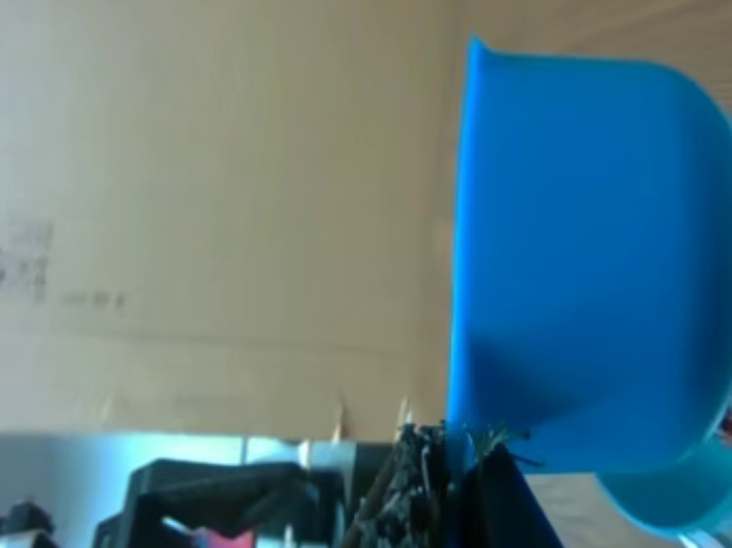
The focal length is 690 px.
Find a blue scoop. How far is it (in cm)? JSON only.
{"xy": [604, 253], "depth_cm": 10.9}
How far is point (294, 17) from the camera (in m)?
0.883
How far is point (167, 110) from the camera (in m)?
0.842
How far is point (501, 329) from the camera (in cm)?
10.5
